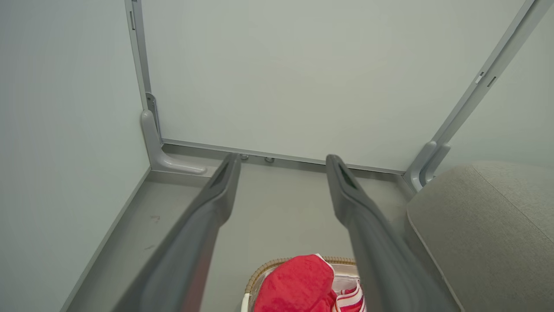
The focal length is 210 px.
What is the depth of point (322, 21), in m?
0.52
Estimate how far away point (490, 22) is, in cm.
53.1
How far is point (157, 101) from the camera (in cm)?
62.2
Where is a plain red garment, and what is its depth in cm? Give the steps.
Pixel: (297, 286)
Opposite edges: (262, 283), (332, 283)
Span in pixels = 332 - 262 = 70 px
Physical span ≈ 12.4 cm
Depth = focal length * physical span / span in pixels = 210 * 12.4 / 70 = 37.2 cm
